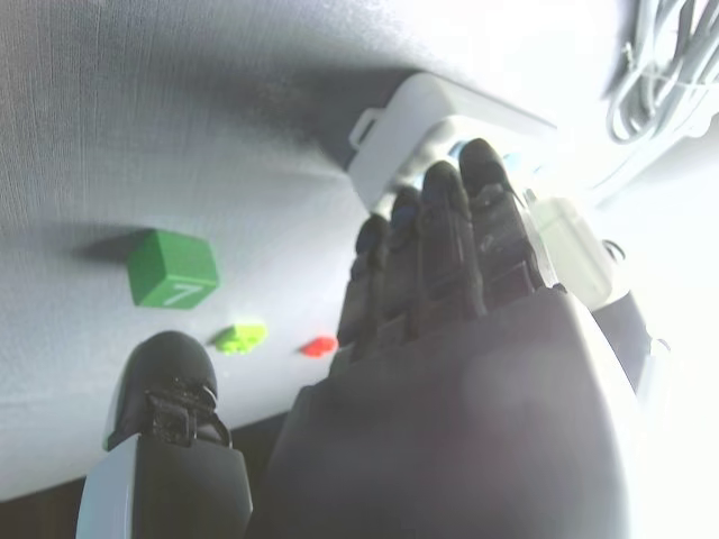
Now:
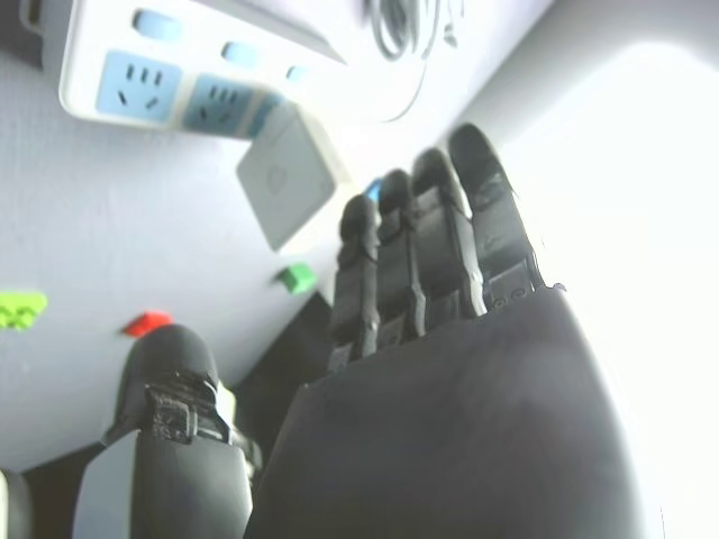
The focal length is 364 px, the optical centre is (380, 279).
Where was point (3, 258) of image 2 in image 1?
[253, 302]
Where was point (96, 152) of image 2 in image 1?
[349, 225]
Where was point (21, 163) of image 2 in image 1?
[298, 237]
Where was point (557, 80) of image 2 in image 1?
out of view
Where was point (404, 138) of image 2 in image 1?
[584, 190]
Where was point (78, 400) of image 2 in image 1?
[245, 397]
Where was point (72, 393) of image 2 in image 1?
[245, 392]
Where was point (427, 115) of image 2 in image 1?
[614, 169]
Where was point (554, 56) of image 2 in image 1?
out of view
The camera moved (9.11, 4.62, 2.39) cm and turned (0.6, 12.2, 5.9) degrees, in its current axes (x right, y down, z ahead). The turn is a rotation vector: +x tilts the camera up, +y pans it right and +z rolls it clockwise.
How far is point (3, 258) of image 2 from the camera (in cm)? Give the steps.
Match in image 1: (253, 302)
Lens distortion: too large to triangulate
Depth ~ 22.8 cm
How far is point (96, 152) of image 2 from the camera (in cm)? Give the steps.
Match in image 1: (349, 225)
Lens distortion: small
Without the rotation = (349, 225) rotated by (-0.6, -12.2, -5.9) degrees = (263, 234)
Parallax in x = 263 - 96 = 167 px
Pixels from centre = 263 - 380 = -117 px
Depth = (focal length * move right - pixels from centre * move ahead) / parallax = (364 * 9.11 - (-117) * 2.39) / 167 = (3316.04 - (-279.63)) / 167 = 3595.67 / 167 = 21.5 cm
